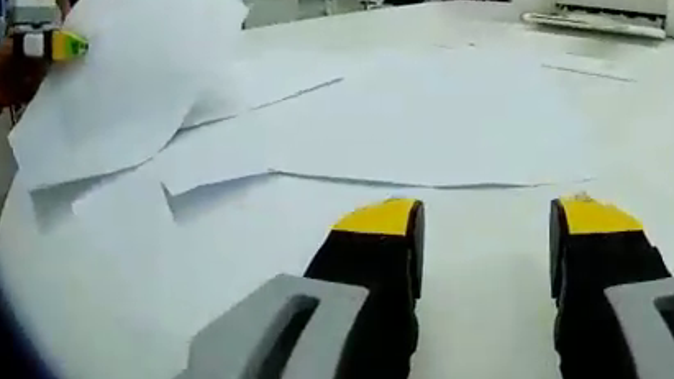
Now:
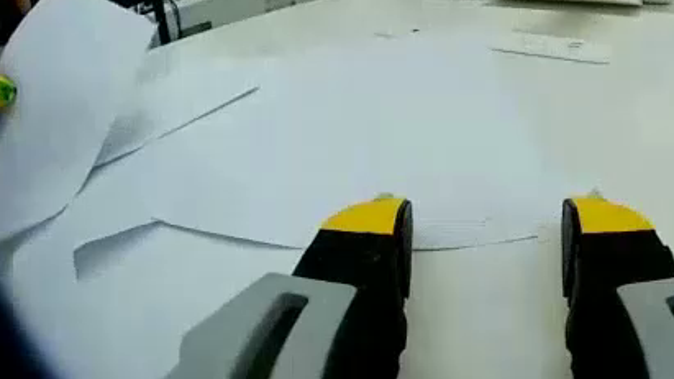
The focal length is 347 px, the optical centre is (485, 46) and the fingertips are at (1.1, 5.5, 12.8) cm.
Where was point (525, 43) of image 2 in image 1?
[560, 65]
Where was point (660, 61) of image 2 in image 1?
out of view
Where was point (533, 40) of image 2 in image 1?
[567, 63]
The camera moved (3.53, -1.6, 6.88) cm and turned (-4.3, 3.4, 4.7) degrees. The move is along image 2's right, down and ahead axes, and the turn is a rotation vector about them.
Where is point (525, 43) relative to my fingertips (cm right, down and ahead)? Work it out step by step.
Same point in image 1: (560, 65)
Lens distortion: too large to triangulate
Depth by eye ≈ 35.1 cm
Right of the camera = (x − centre x) × depth ÷ focal length = (525 − 485) × 35.1 ÷ 347 = 4.0 cm
Down from the camera = (y − centre y) × depth ÷ focal length = (43 − 46) × 35.1 ÷ 347 = -0.3 cm
Offset = (right, down, depth) − fingertips = (4.0, -0.3, 35.1) − (1.1, 5.5, 12.8) = (2.9, -5.8, 22.3) cm
Between the fingers? no
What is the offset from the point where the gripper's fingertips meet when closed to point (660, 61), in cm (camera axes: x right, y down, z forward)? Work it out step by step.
Same point in image 1: out of view, so can't triangulate
Depth by eye ≈ 27.4 cm
Right of the camera ≈ 15.2 cm
Down from the camera ≈ 1.3 cm
Offset = (right, down, depth) − fingertips = (15.2, 1.3, 27.4) − (1.1, 5.5, 12.8) = (14.1, -4.2, 14.6) cm
Between the fingers? no
